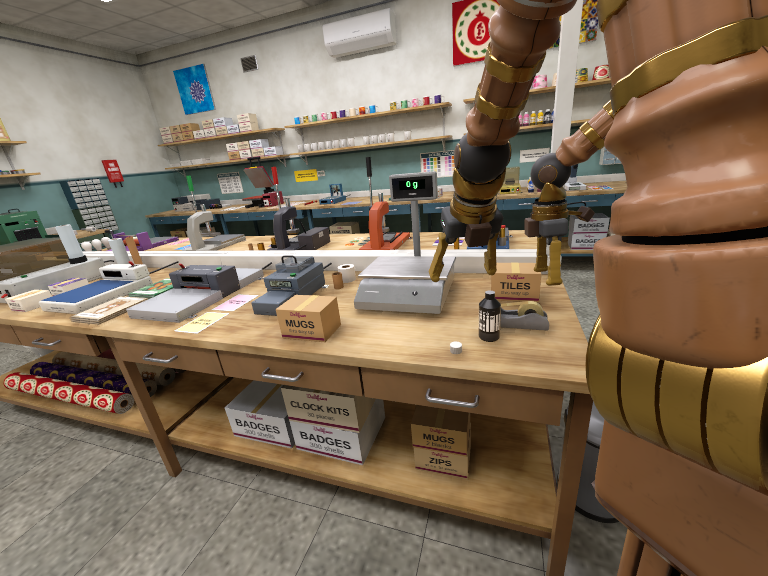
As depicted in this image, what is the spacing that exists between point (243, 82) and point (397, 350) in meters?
5.013

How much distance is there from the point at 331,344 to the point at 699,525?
79.9 cm

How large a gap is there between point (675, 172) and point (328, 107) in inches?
186.93

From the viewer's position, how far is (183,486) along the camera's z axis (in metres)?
1.527

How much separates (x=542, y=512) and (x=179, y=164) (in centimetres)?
600.0

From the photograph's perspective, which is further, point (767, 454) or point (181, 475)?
point (181, 475)

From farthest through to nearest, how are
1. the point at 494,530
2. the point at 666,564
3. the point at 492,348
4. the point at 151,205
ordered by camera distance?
the point at 151,205, the point at 494,530, the point at 492,348, the point at 666,564

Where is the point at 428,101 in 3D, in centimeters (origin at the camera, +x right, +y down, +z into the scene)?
(49.9, -209.0, 374.6)

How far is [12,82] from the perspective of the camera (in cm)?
364.0

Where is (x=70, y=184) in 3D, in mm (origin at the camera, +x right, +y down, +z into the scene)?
(-3787, -1250, 4039)

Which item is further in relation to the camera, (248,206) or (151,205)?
(151,205)

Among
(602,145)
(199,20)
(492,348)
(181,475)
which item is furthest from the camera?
(199,20)

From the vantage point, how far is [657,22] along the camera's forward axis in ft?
0.527

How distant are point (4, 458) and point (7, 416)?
0.504m

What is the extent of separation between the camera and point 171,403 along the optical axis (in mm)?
1744

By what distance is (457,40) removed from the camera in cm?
355.3

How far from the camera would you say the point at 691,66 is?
155mm

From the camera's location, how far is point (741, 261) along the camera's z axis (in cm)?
14.3

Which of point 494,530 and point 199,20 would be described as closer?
point 494,530

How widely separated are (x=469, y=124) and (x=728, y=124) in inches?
11.13

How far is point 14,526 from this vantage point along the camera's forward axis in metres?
1.424

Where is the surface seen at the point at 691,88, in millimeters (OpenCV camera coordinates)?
(140, -91, 153)

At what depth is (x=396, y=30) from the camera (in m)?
3.714
